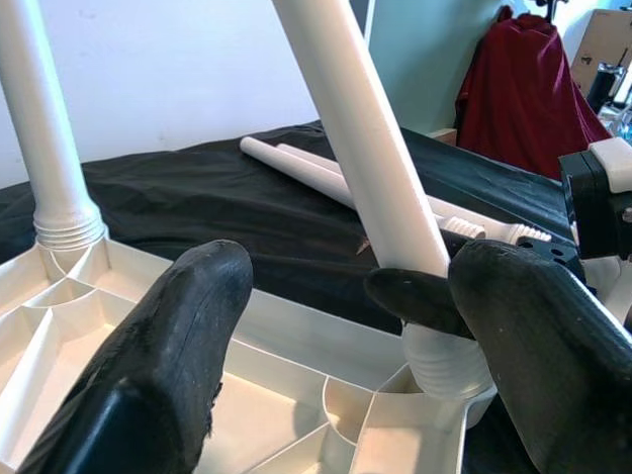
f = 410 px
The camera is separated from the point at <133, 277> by 0.345 m.
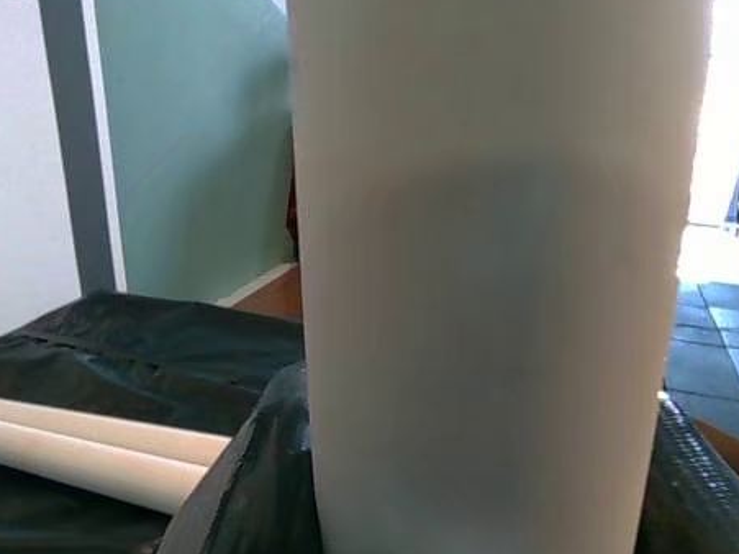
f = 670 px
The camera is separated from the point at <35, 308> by 0.869 m.
